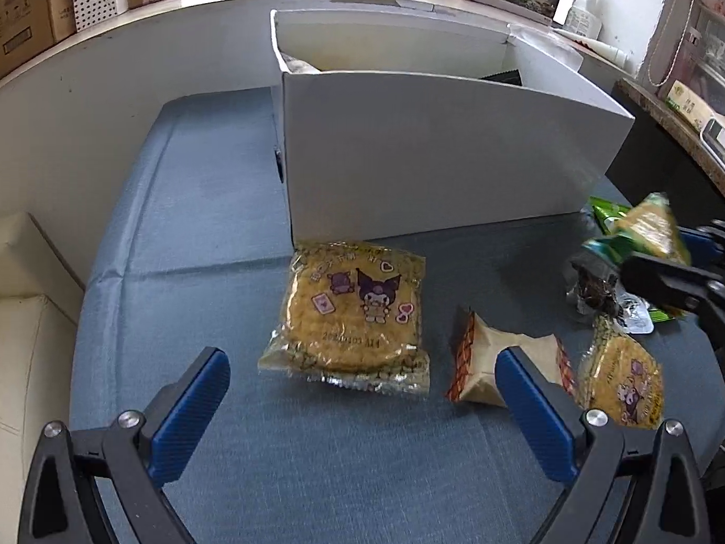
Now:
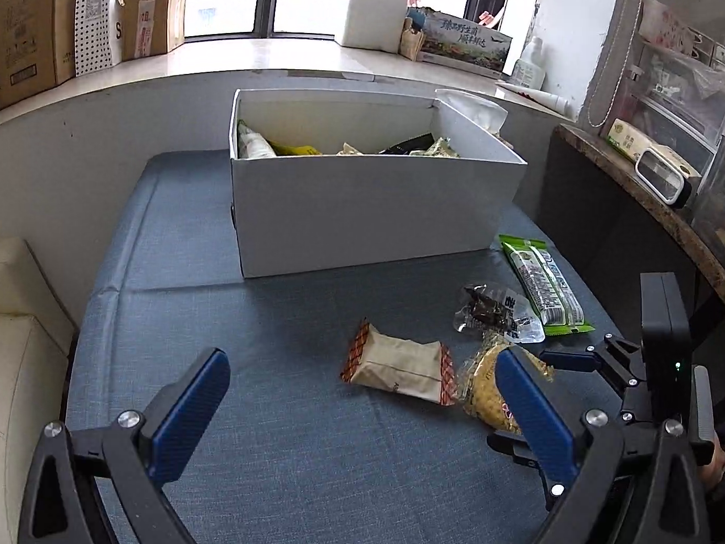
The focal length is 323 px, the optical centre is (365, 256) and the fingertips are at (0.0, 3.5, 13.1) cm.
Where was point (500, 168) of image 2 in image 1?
[600, 116]
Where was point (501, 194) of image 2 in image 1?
[599, 148]
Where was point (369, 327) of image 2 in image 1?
[475, 320]
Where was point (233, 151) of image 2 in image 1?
[283, 66]
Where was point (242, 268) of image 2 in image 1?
[291, 230]
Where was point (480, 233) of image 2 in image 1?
[573, 193]
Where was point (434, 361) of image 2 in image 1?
[555, 363]
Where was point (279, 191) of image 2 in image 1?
[342, 120]
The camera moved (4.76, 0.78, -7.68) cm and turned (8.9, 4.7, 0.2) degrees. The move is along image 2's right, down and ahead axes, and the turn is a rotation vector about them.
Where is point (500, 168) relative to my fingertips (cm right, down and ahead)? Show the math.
Match in image 1: (600, 116)
Lens distortion: too large to triangulate
Depth by eye ~ 29.0 cm
Right of the camera ~ 13.3 cm
Down from the camera ~ -8.7 cm
From the fingertips = (right, down, depth) - fingertips = (13.3, -8.7, 29.0) - (0.0, 3.5, 13.1) = (13.3, -12.2, 15.9) cm
Is that point where the fingertips would close? no
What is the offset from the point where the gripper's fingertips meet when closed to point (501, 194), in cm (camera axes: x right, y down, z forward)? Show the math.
Match in image 1: (599, 148)
Lens distortion: too large to triangulate
Depth by eye ~ 31.8 cm
Right of the camera ~ 14.5 cm
Down from the camera ~ -6.6 cm
From the fingertips = (right, down, depth) - fingertips = (14.5, -6.6, 31.8) - (0.0, 3.5, 13.1) = (14.5, -10.1, 18.7) cm
Is that point where the fingertips would close? no
